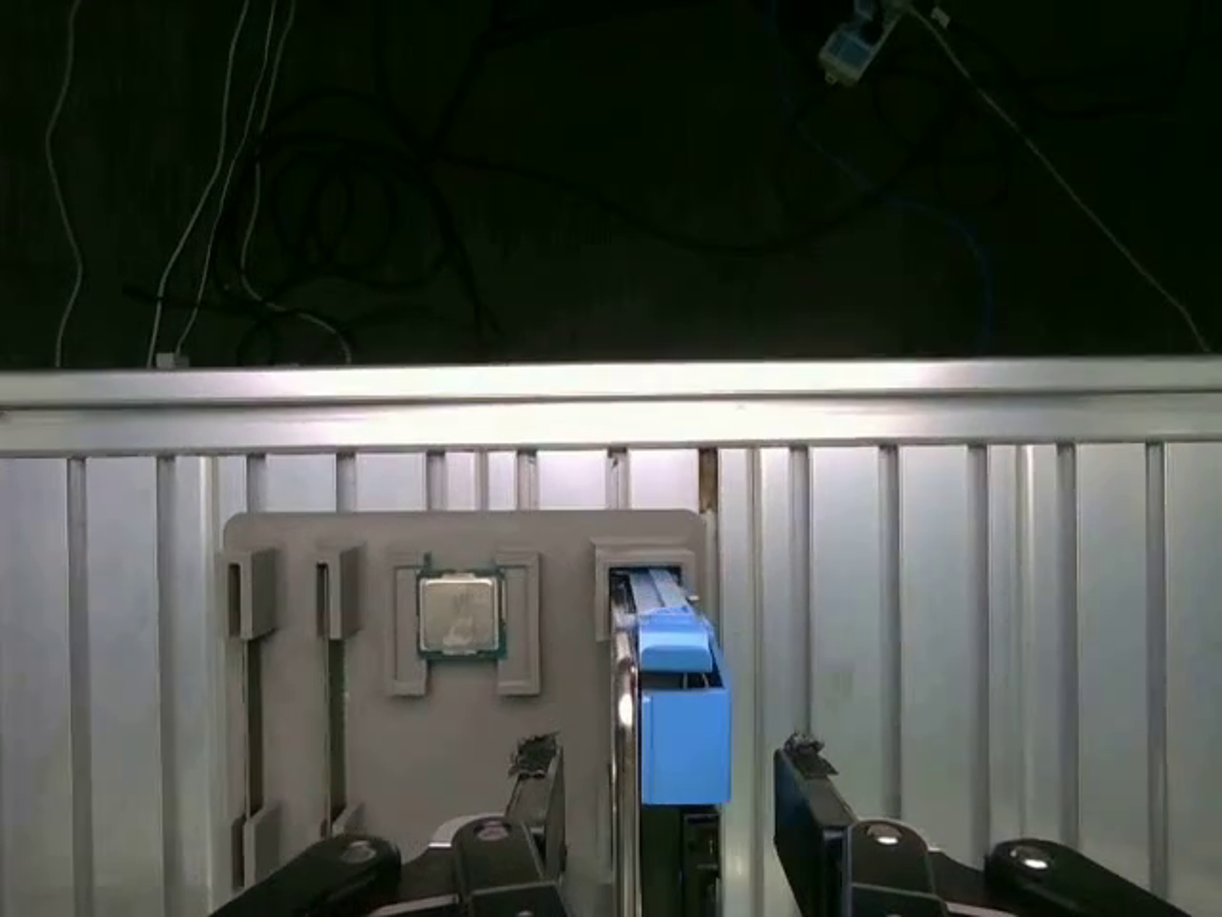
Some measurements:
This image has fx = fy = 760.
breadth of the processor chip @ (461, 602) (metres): 0.03
